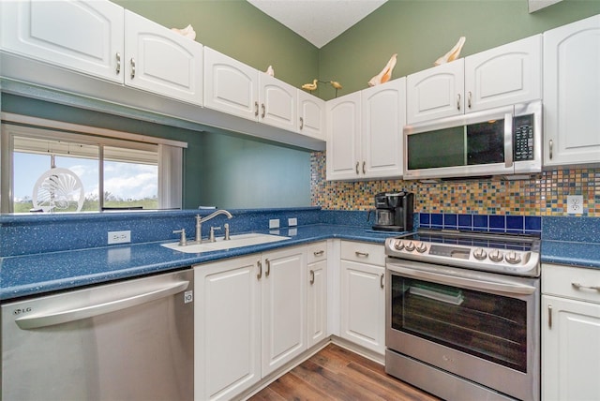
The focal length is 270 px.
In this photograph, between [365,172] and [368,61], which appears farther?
[368,61]

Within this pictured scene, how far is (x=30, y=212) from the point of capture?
1608 millimetres

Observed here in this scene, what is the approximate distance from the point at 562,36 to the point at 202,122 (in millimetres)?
2295

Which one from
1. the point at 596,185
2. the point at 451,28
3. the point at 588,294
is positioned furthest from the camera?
the point at 451,28

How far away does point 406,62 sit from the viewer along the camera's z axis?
2459mm

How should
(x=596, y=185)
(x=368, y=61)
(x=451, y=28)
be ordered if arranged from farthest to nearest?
(x=368, y=61) → (x=451, y=28) → (x=596, y=185)

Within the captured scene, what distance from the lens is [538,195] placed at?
5.90ft

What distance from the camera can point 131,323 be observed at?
1.10 metres

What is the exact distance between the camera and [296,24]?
2822 mm

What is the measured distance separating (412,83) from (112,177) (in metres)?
2.44

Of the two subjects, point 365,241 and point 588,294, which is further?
point 365,241

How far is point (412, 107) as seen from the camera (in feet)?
6.71

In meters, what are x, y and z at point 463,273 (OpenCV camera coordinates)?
(0.92, 0.41, 1.50)

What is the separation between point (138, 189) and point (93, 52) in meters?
1.22

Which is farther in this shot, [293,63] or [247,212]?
[293,63]

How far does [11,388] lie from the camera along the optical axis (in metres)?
0.88

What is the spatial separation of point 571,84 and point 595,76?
9 centimetres

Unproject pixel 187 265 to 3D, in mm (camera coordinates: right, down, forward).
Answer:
(-534, 311, 1278)

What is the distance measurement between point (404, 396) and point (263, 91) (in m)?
2.25

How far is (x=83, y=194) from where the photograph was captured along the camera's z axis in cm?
188

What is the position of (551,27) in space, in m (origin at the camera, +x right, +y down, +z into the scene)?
(1.67, -1.14, 1.77)

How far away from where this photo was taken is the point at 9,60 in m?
1.14

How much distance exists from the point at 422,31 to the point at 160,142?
2442mm
